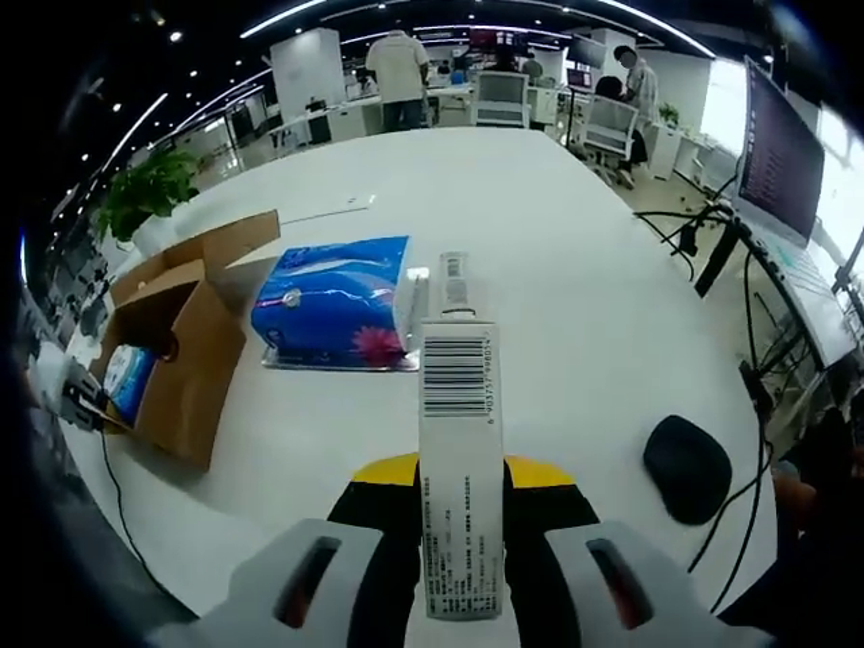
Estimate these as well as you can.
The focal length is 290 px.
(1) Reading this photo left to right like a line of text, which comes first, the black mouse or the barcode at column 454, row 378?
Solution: The barcode
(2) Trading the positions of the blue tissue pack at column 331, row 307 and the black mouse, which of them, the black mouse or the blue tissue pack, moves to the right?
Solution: The blue tissue pack
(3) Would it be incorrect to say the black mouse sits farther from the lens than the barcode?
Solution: No
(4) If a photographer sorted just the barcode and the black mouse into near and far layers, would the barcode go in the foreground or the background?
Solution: The foreground
